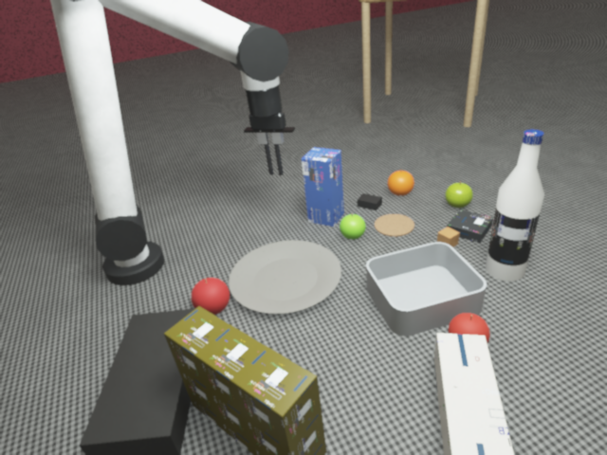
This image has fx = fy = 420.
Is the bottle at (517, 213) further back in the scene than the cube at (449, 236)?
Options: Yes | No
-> No
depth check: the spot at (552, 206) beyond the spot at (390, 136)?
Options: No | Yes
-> No
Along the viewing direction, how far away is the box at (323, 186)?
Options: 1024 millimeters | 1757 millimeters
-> 1024 millimeters
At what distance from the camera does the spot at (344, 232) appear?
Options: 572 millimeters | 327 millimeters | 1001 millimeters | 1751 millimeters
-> 1001 millimeters
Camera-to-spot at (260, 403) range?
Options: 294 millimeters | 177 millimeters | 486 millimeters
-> 486 millimeters
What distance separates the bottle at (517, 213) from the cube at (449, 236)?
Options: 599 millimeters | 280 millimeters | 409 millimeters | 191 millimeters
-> 191 millimeters
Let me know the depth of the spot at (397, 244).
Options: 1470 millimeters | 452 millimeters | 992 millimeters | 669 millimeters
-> 992 millimeters
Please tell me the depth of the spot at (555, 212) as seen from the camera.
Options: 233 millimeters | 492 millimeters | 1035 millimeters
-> 1035 millimeters
